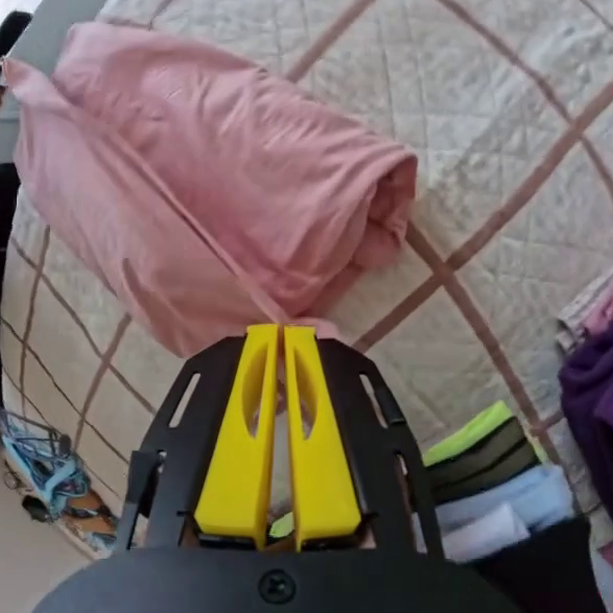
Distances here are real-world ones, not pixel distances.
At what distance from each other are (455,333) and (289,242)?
151mm

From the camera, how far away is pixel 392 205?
201 mm

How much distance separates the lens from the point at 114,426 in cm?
37.8

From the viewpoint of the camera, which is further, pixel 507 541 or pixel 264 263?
pixel 264 263

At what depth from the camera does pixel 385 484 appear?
61 mm

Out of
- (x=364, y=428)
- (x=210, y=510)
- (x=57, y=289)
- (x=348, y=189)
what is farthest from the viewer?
(x=57, y=289)

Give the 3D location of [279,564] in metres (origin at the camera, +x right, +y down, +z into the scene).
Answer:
(-0.004, 0.046, 0.039)

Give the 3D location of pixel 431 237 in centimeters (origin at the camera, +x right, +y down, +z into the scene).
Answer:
(9.4, -5.5, 21.3)

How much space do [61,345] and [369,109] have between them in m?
0.511

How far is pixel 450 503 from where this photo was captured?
0.150 m

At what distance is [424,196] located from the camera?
207mm

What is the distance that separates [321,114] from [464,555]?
265 millimetres

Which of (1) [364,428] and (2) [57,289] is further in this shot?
(2) [57,289]

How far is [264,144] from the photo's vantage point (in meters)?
0.191

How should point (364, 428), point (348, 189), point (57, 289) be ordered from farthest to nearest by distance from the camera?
point (57, 289)
point (348, 189)
point (364, 428)

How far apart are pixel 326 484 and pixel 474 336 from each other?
21.2 centimetres

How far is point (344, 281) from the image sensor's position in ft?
0.772

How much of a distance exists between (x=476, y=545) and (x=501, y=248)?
7.91 inches

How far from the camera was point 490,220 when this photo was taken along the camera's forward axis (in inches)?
7.79

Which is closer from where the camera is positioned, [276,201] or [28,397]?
[276,201]

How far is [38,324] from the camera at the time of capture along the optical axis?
375 mm

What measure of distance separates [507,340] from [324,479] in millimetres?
227

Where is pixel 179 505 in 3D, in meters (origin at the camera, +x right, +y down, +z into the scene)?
(-0.029, 0.044, 0.052)
